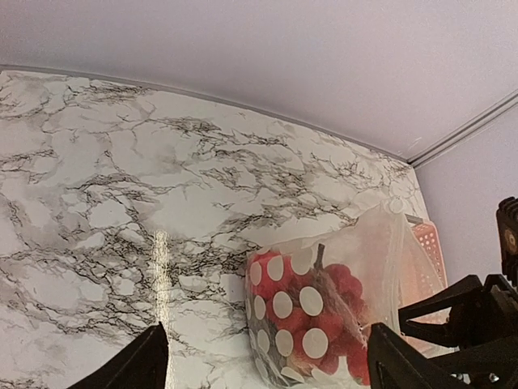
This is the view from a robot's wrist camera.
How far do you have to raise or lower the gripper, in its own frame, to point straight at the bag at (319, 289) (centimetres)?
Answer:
down 9.3
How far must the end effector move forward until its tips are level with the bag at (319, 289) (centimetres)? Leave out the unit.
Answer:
12.7
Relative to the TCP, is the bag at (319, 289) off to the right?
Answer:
yes
